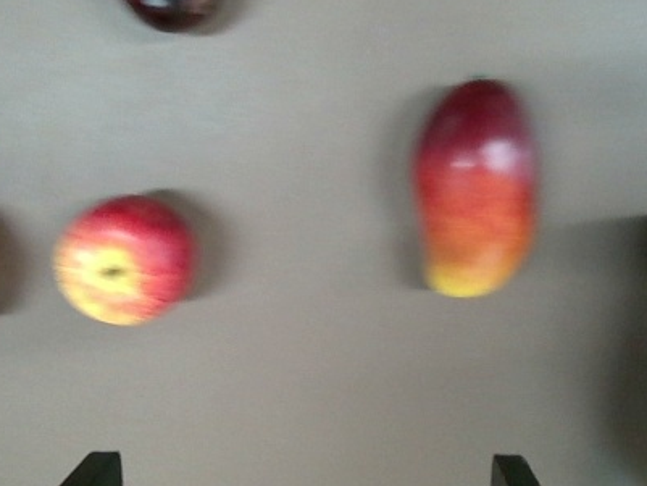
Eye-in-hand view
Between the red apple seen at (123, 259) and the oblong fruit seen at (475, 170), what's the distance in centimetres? around 19 centimetres
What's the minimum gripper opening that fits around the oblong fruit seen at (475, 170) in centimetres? around 6 centimetres
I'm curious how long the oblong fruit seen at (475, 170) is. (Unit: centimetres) around 12 centimetres
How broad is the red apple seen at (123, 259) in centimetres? around 8 centimetres
